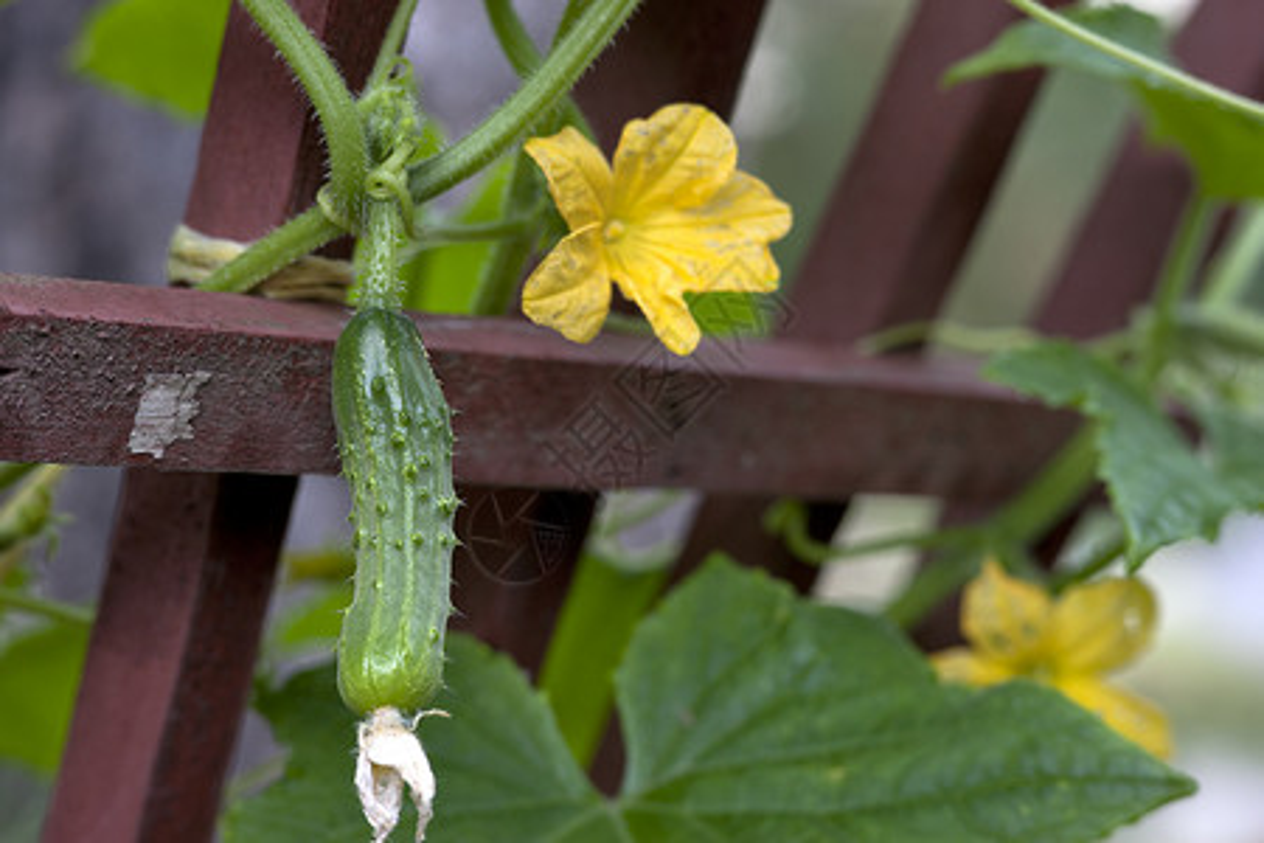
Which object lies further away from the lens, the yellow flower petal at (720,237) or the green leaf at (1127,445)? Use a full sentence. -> In terms of distance to the camera, between the yellow flower petal at (720,237) and the green leaf at (1127,445) the larger belongs to the green leaf.
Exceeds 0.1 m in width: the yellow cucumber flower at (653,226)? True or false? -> False.
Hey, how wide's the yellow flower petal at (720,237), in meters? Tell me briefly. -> The yellow flower petal at (720,237) measures 0.016 m across.
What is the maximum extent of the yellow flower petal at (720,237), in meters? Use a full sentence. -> The longest measurement of the yellow flower petal at (720,237) is around 0.027 m.
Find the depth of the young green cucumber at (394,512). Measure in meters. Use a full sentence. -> The young green cucumber at (394,512) has a depth from the camera of 0.324 m.
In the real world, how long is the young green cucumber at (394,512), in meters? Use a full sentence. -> Based on the photo, the length of the young green cucumber at (394,512) is estimated at 0.059 m.
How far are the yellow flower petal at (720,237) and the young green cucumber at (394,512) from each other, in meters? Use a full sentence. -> distance from the yellow flower petal at (720,237) to the young green cucumber at (394,512) is roughly 0.081 m
